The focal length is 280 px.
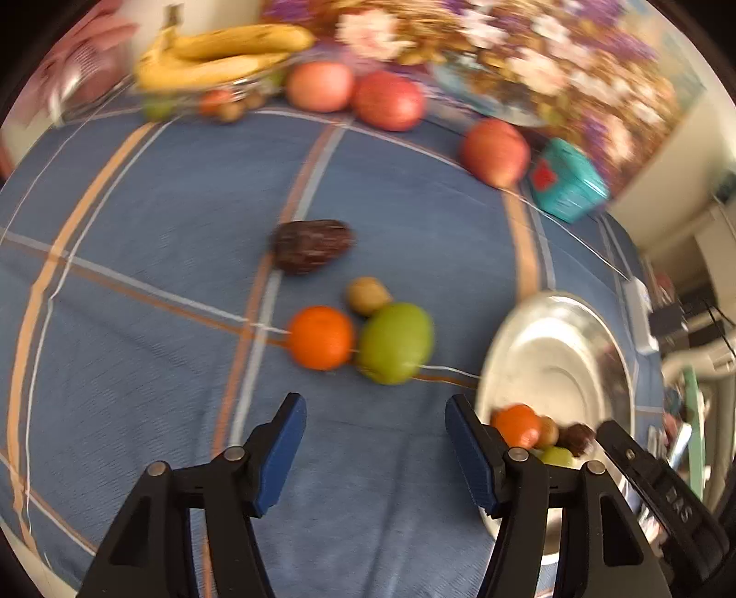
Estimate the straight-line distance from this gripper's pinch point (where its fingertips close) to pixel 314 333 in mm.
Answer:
45

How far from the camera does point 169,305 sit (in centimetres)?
15.0

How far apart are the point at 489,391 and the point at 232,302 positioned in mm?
169

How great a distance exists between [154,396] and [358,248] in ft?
0.563

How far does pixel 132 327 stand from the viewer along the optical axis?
138mm

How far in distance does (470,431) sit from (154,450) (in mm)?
173

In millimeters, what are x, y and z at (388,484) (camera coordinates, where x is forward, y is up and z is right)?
(154, -100, 10)

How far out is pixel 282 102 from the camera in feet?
0.773

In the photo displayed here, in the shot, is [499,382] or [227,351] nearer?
[227,351]

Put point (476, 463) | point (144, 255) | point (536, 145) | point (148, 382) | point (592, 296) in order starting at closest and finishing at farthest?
point (476, 463), point (148, 382), point (144, 255), point (592, 296), point (536, 145)

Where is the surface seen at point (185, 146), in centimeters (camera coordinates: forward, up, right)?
(18.8, 17.1, -18.1)

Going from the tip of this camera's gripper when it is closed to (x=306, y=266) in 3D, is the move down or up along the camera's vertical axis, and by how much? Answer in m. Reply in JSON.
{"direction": "up", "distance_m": 0.069}

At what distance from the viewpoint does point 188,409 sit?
13.7 centimetres

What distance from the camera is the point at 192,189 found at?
6.99 inches

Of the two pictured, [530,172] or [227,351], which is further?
[530,172]

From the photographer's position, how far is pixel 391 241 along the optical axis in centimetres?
20.6

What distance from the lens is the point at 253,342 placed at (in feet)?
0.527

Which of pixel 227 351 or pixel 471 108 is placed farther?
pixel 471 108

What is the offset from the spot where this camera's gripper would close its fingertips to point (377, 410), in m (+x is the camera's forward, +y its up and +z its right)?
(0.038, -0.019, 0.003)

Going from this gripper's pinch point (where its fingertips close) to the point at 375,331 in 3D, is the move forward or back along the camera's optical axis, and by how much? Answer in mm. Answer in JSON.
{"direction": "forward", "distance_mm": 25}

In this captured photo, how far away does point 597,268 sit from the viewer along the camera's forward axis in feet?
0.967

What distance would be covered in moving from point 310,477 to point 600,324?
29.0cm

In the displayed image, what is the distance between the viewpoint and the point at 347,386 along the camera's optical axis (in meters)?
0.169

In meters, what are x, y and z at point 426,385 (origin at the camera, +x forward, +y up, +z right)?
(0.180, -0.041, 0.035)

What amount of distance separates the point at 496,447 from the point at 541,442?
14.1 centimetres

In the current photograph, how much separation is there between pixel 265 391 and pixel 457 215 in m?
0.210

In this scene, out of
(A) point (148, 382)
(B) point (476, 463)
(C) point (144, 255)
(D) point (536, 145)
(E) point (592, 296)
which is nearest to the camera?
(B) point (476, 463)
